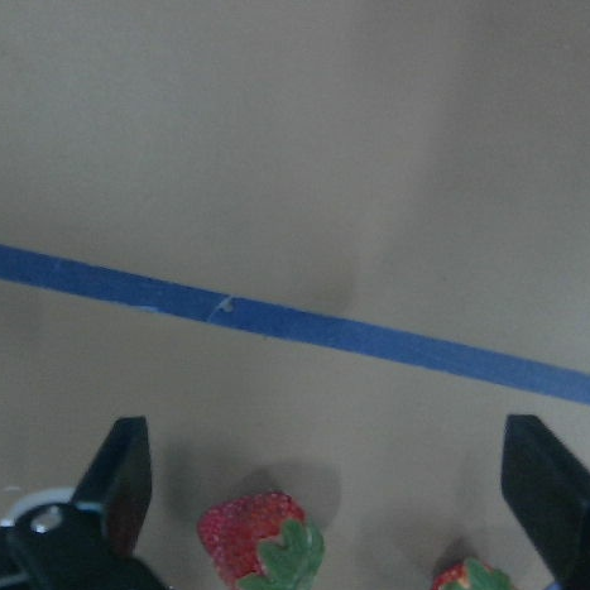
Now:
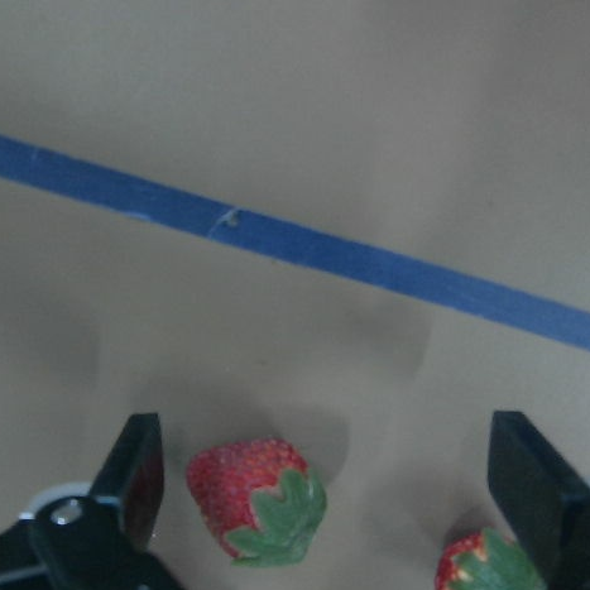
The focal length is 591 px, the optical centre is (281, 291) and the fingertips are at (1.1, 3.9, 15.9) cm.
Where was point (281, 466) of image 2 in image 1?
[282, 516]
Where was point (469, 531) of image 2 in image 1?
[454, 562]
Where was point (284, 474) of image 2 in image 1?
[285, 524]
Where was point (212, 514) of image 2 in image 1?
[224, 565]
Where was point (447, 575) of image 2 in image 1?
out of view
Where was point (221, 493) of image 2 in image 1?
[231, 545]
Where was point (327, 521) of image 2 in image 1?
[326, 563]
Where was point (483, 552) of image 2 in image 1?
[466, 581]
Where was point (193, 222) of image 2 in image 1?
[195, 311]
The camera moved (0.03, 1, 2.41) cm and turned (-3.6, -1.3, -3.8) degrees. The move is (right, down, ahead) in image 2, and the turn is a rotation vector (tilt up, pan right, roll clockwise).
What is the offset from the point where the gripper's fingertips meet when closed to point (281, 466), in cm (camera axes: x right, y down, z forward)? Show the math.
Same point in image 1: (282, 516)
Lens distortion: small
With the camera's turn undone = (282, 516) rotated by (3.6, 1.3, 3.8) degrees = (282, 474)
Disparity in y = 474 − 466 = 8 px, too small to triangulate
Depth by eye ≈ 14.7 cm
Right of the camera = (x − centre x) × depth ÷ focal length = (281 − 281) × 14.7 ÷ 591 = 0.0 cm
Down from the camera = (y − centre y) × depth ÷ focal length = (466 − 291) × 14.7 ÷ 591 = 4.4 cm
From the fingertips = (right, down, depth) − fingertips = (0.0, 4.4, 14.7) − (1.1, 3.9, 15.9) = (-1.1, 0.5, -1.2) cm
If I closed now, would that point be between the fingertips? yes
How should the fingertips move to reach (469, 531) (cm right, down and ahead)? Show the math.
Same point in image 1: (454, 562)
Lens distortion: small
With the camera's turn undone = (454, 562) rotated by (3.6, 1.3, 3.8) degrees = (447, 531)
Disparity in x = 447 − 469 = -22 px
Pixels from centre = 447 − 281 = 166 px
Depth = (focal length × move right − pixels from centre × move ahead) ÷ disparity = (591 × 0.03 − 166 × 2.41) ÷ (-22) = (17.73 − 400.06) ÷ (-22) = -382.33 ÷ (-22) = 17.4 cm
Right of the camera = (x − centre x) × depth ÷ focal length = (469 − 281) × 17.4 ÷ 591 = 5.5 cm
Down from the camera = (y − centre y) × depth ÷ focal length = (531 − 291) × 17.4 ÷ 591 = 7.1 cm
From the fingertips = (right, down, depth) − fingertips = (5.5, 7.1, 17.4) − (1.1, 3.9, 15.9) = (4.4, 3.2, 1.5) cm
If I closed now, would that point be between the fingertips? no
